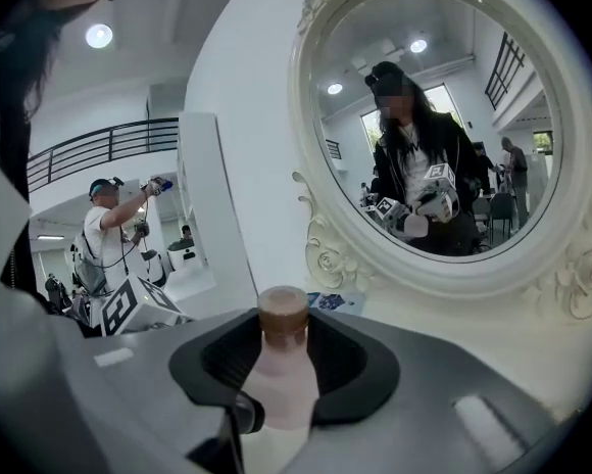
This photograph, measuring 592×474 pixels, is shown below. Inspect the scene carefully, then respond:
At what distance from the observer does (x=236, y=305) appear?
0.937 m

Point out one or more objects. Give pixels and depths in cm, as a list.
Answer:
- brown round cap [284,313]: 9.1 cm

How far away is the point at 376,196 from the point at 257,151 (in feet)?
1.560

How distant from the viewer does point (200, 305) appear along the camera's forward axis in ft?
2.638

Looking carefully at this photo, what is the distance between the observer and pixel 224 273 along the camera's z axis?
884mm

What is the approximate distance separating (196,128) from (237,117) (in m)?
0.403

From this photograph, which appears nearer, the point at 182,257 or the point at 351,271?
the point at 351,271

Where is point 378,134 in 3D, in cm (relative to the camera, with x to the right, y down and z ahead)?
(15.5, -18.8, 23.7)

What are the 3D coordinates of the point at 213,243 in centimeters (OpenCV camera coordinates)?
(-48.7, 4.2, 84.5)

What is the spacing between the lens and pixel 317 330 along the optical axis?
0.091 m

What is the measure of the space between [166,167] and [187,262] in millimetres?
1966

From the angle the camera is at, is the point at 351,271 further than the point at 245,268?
No

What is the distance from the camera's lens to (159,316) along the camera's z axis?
0.103 m

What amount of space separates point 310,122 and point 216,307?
3.453 ft

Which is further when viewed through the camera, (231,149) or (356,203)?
(231,149)

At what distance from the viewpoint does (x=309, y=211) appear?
1.215 ft

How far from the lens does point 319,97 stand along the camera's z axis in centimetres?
27.0

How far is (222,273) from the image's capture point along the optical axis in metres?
0.877
